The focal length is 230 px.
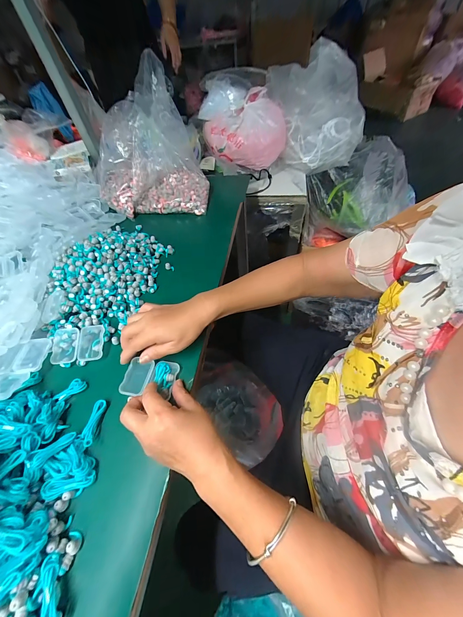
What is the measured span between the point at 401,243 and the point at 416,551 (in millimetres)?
285

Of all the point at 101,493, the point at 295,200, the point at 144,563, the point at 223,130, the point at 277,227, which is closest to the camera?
the point at 144,563

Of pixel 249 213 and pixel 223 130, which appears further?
pixel 249 213

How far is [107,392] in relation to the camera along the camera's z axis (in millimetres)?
347

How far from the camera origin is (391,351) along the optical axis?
0.820 ft

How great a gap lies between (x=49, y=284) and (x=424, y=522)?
58.2 cm

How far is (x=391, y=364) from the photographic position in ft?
0.812

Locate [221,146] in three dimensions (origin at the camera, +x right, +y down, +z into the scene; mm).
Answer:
(-29, -473, 679)

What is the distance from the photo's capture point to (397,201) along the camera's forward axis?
77.5cm

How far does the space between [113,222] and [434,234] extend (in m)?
0.627

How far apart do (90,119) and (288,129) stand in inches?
23.48

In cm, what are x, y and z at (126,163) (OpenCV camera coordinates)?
(-25.6, -35.4, 56.8)

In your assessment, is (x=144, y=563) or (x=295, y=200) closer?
(x=144, y=563)

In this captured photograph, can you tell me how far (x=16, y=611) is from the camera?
20.6 centimetres

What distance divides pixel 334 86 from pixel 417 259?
0.749 metres

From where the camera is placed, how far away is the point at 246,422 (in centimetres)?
84.2

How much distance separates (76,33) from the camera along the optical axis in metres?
0.958

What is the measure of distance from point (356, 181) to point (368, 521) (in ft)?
2.745

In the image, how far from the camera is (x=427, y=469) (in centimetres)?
18.8

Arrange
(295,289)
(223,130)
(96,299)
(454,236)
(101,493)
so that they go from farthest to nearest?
(223,130) > (96,299) > (295,289) > (101,493) > (454,236)

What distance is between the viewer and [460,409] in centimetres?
17.1

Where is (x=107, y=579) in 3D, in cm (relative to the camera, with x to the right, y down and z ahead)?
(-12.4, 27.0, 23.2)
